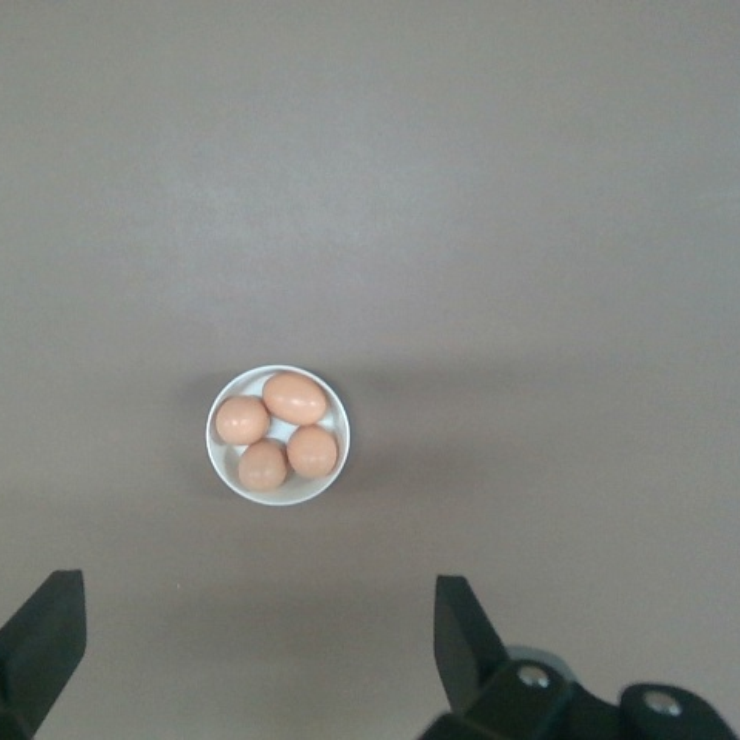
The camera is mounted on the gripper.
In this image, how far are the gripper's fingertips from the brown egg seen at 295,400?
33.2 centimeters
